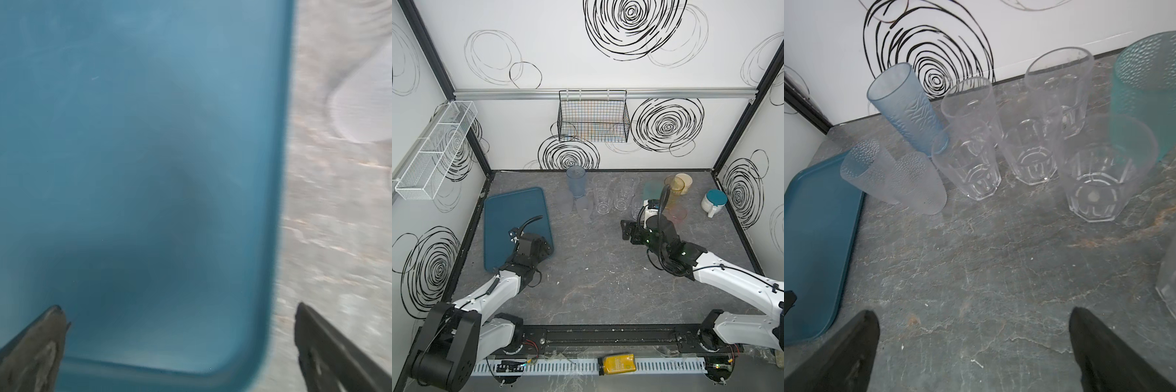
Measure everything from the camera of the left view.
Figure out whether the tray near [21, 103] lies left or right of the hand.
left

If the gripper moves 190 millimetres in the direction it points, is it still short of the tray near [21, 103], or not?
no

